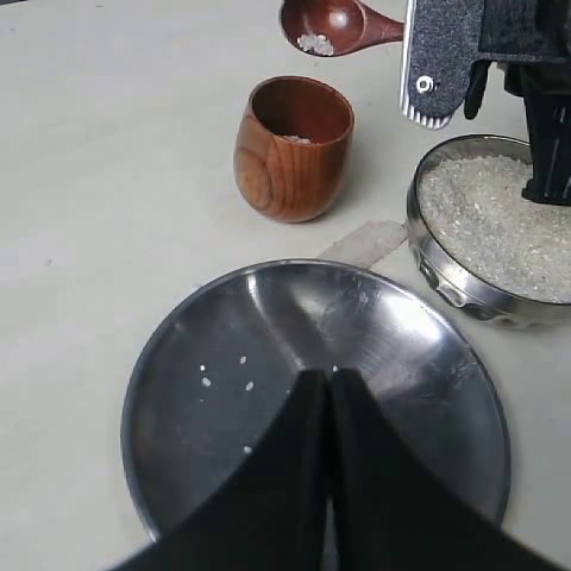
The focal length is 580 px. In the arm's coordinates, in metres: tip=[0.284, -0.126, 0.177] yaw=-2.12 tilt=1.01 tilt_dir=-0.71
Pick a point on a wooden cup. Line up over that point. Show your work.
Wooden cup: pixel (294, 148)
Going straight down, the gripper lands at: (222, 567)
Offset right in the picture ~ 0.012 m
Offset up in the picture ~ 0.206 m
Picture right, in the arm's axes = (cos(yaw), sin(yaw)) = (cos(-2.12), sin(-2.12)) = (-0.522, -0.853)
Picture up, in the arm's axes = (-sin(yaw), cos(yaw)) = (0.853, -0.522)
Move = offset right * picture right + offset up * picture up = 0.012 * (-0.522, -0.853) + 0.206 * (0.853, -0.522) = (0.169, -0.118) m
Target = tip + move = (0.284, -0.126) + (0.169, -0.118) = (0.453, -0.244) m
Length of the move = sqrt(0.169**2 + (-0.118)**2) = 0.206 m
Already lined up (within 0.02 m)? 0.206 >= 0.02, so no
